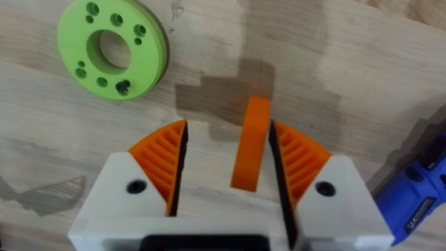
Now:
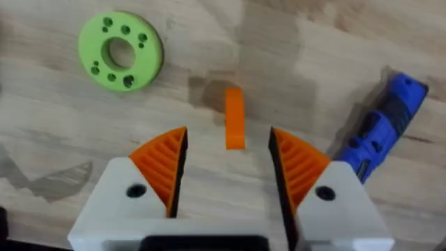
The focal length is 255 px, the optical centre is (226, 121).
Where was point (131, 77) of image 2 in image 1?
[126, 83]
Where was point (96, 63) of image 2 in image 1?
[81, 63]
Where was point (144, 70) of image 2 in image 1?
[143, 72]
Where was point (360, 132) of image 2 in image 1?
[425, 161]
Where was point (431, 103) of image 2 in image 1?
out of view
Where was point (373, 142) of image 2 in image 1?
[442, 176]
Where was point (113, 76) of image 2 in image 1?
[105, 80]
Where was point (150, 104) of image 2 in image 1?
[152, 113]
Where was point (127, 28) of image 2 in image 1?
[119, 17]
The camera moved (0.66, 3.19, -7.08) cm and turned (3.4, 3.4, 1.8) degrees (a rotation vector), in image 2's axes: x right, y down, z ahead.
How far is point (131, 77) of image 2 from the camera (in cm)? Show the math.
In image 1: (126, 83)
Lens distortion: small
Corrected for the turn = (126, 83) rotated by (-3.4, -3.4, -1.8) degrees = (108, 101)
Shift in y = 101 − 77 = 24 px
Pixels from centre = 101 − 121 = -20 px
Depth = (focal length × move down − pixels from centre × move ahead) ÷ shift = (255 × 3.19 − (-20) × (-7.08)) ÷ 24 = (813.45 − 141.6) ÷ 24 = 671.85 ÷ 24 = 28.0 cm
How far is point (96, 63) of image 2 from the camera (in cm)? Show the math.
In image 1: (81, 63)
Lens distortion: small
Corrected for the turn = (81, 63) rotated by (-3.4, -3.4, -1.8) degrees = (60, 82)
Shift in x = 60 − 96 = -36 px
Pixels from centre = 60 − 226 = -166 px
Depth = (focal length × move right − pixels from centre × move ahead) ÷ shift = (255 × 0.66 − (-166) × (-7.08)) ÷ (-36) = (168.3 − 1175.28) ÷ (-36) = -1006.98 ÷ (-36) = 28.0 cm
